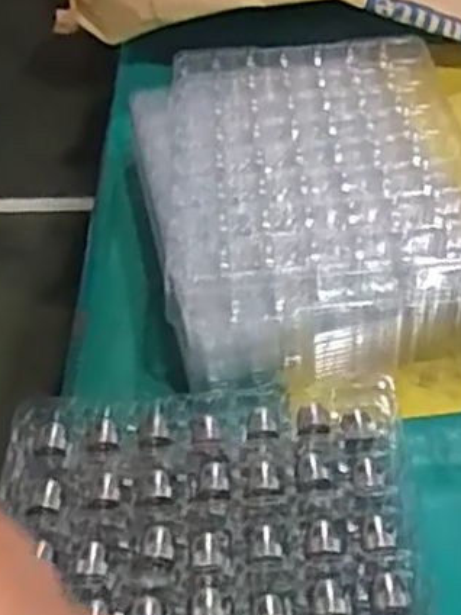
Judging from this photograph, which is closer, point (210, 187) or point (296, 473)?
point (296, 473)

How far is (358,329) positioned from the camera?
0.65 meters

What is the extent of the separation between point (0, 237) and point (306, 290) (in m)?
1.41

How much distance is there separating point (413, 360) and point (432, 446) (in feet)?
0.26

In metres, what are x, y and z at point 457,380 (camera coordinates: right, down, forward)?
(0.180, 0.058, 0.686)

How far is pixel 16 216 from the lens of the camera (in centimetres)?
195.1

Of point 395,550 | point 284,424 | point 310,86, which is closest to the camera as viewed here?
point 395,550

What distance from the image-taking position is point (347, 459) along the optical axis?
0.57 meters

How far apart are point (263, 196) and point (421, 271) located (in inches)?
5.89

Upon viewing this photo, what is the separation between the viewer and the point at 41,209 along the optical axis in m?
1.97

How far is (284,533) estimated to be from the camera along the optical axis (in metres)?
0.54

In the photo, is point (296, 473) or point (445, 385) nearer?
point (296, 473)

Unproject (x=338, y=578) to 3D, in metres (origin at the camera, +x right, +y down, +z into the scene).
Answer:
(0.063, 0.156, 0.519)

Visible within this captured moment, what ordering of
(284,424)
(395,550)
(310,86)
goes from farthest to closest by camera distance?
(310,86) → (284,424) → (395,550)

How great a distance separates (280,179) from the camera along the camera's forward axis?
2.372 feet

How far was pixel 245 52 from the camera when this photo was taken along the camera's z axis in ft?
2.88

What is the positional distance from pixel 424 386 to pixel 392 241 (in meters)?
0.12

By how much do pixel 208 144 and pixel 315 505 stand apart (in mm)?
350

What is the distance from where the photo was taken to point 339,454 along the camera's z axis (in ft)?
1.88

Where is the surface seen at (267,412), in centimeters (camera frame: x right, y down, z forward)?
(2.6, 7.1, 60.1)

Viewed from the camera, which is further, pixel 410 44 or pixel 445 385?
pixel 410 44

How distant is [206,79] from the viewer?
0.84 m

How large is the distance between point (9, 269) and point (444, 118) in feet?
4.28
